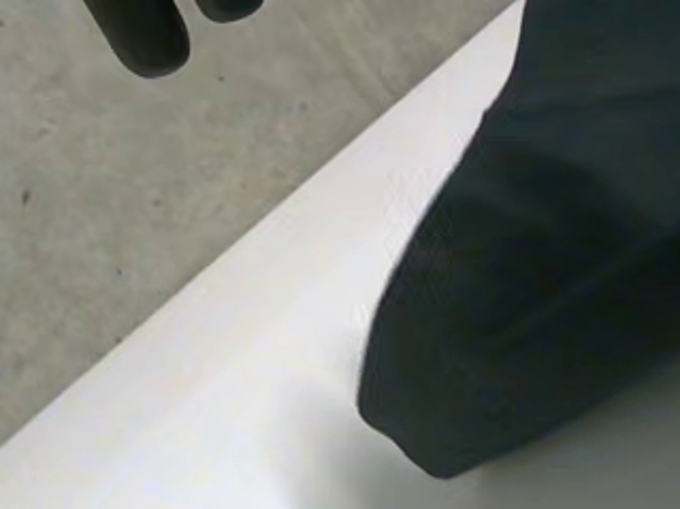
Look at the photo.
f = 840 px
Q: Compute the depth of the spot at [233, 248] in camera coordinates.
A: 0.534 metres
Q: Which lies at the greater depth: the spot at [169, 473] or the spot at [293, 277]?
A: The spot at [293, 277]
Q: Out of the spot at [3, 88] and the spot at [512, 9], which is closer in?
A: The spot at [3, 88]
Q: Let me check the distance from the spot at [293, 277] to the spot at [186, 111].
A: 0.144 metres
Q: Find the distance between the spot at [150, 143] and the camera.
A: 0.519 metres
